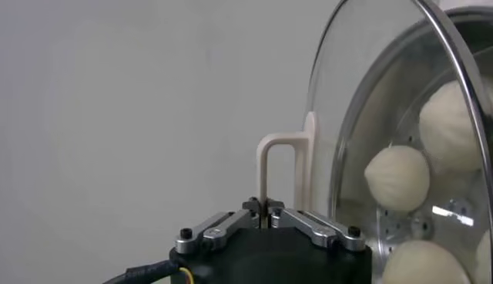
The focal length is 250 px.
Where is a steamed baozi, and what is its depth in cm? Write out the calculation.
Position in the image: (397, 178)
Opposite edges: (397, 146), (397, 211)
Apparent size = 211 - 146 = 65 px
Real size ≈ 7.5 cm
Distance from the camera = focal length · real size / apparent size = 250 · 7.5 / 65 = 28.8 cm
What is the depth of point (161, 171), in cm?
55.8
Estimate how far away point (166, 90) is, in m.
0.528
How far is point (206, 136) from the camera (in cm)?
54.6
